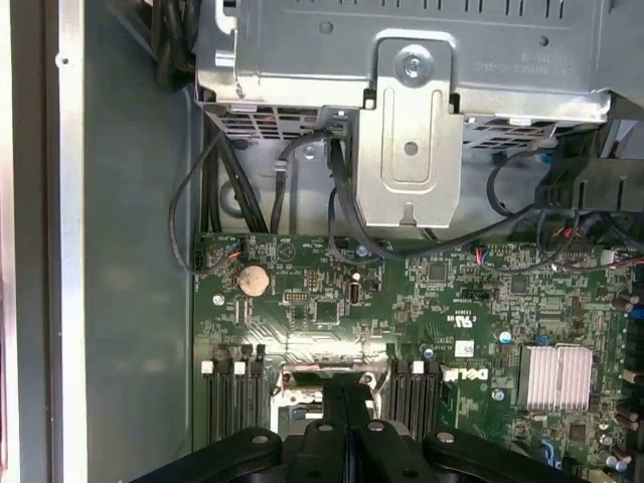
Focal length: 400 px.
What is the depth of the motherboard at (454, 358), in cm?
27.7
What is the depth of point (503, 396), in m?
0.28
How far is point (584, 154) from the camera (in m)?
0.20
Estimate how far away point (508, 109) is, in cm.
18.6
